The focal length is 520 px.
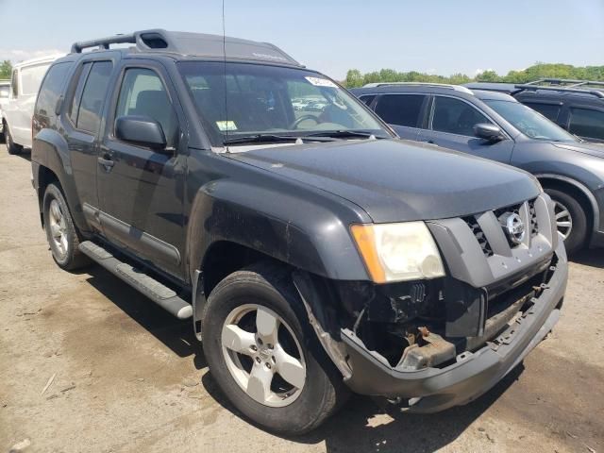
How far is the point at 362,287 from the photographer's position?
6.98 ft

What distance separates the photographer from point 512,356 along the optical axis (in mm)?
2346

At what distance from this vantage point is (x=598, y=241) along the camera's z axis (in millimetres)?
5453

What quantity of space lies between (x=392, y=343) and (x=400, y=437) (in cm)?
69

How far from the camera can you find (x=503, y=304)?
8.32 ft

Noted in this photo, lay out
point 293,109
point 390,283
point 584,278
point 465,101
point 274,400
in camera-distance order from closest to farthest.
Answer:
point 390,283 → point 274,400 → point 293,109 → point 584,278 → point 465,101

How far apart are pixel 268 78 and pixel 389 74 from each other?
98.3 ft

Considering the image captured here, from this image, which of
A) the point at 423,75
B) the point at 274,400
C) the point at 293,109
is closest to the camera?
the point at 274,400

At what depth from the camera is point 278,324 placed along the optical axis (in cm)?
249

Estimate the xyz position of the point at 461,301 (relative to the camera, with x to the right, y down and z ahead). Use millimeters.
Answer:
(657, 308, 2154)

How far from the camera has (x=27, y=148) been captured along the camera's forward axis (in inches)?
518

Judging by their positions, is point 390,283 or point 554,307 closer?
point 390,283

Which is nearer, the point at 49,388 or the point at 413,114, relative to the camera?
the point at 49,388

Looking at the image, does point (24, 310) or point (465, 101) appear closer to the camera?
point (24, 310)

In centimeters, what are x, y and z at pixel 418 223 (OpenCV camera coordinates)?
(48, -1, 218)

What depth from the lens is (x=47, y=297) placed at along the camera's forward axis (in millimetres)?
4359

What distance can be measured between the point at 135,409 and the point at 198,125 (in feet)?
5.27

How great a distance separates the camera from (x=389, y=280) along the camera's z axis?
6.82ft

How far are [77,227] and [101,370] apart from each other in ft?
5.49

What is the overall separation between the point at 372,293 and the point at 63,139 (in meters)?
3.38

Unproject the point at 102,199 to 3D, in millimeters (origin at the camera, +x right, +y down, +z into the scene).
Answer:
(-1476, -199, 3879)

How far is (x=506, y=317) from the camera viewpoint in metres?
2.46

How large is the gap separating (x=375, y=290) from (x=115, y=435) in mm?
1565
